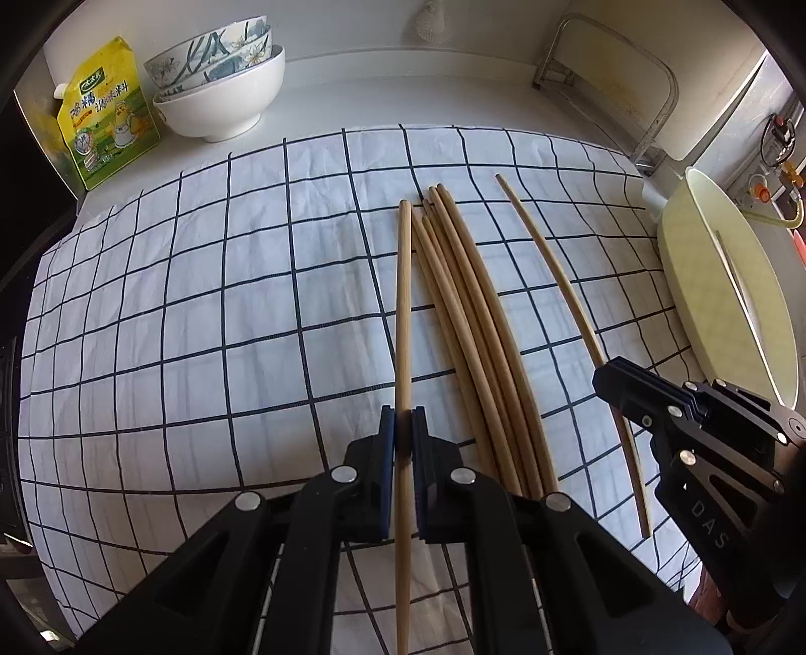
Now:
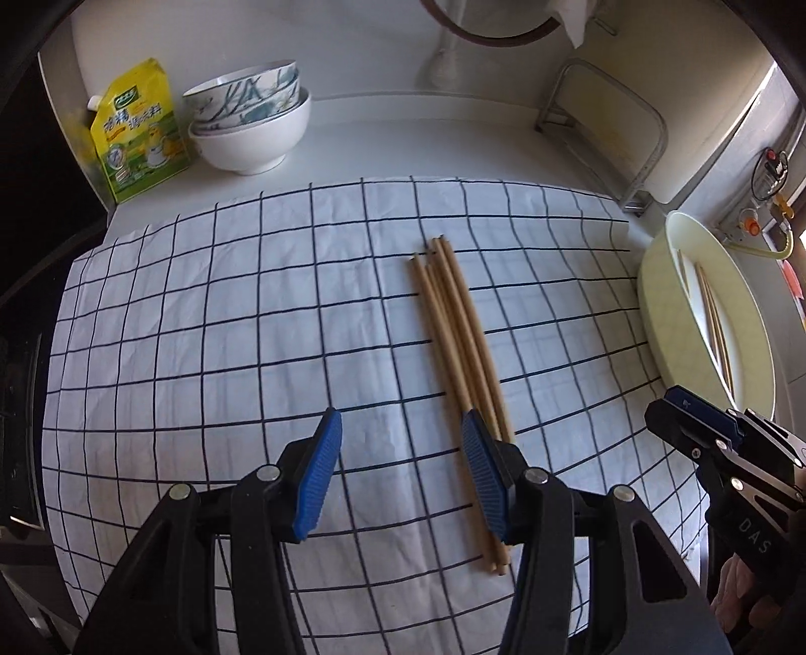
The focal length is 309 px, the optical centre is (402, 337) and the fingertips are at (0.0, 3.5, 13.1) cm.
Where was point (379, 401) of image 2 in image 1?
[371, 384]
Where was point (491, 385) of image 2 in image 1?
[511, 358]
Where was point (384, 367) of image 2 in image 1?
[375, 341]
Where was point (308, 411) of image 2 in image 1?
[283, 401]
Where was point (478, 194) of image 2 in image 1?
[479, 141]
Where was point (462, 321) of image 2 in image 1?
[470, 281]
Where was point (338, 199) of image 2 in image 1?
[316, 152]
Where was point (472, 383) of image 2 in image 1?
[488, 356]
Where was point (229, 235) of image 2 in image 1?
[194, 203]
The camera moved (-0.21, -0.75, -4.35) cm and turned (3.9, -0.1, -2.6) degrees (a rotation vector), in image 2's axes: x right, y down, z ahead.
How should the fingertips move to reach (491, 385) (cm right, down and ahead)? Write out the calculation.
Match in image 1: (511, 358)
Lens distortion: small
Corrected for the turn = (511, 358) rotated by (-3.9, 0.1, 2.6) degrees = (511, 384)
Disparity in x = 511 − 491 = 20 px
Pixels from centre = 511 − 402 = 109 px
Depth = (focal length × move right − pixels from centre × move ahead) / disparity = (309 × (-0.21) − 109 × (-4.35)) / 20 = (-64.89 − (-474.15)) / 20 = 409.26 / 20 = 20.5 cm
Right of the camera ≈ 6.2 cm
Down from the camera ≈ 3.3 cm
Offset = (right, down, depth) − fingertips = (6.2, 3.3, 20.5) − (0.0, 3.5, 13.1) = (6.2, -0.2, 7.4) cm
Between the fingers? no
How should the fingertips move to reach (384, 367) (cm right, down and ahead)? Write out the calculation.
Match in image 1: (375, 341)
Lens distortion: small
Corrected for the turn = (375, 341) rotated by (-3.9, 0.1, 2.6) degrees = (375, 361)
Disparity in x = 375 − 384 = -9 px, too small to triangulate
Depth ≈ 20.7 cm
Right of the camera = (x − centre x) × depth / focal length = (384 − 402) × 20.7 / 309 = -1.2 cm
Down from the camera = (y − centre y) × depth / focal length = (367 − 337) × 20.7 / 309 = 2.0 cm
Offset = (right, down, depth) − fingertips = (-1.2, 2.0, 20.7) − (0.0, 3.5, 13.1) = (-1.2, -1.5, 7.6) cm
Between the fingers? no
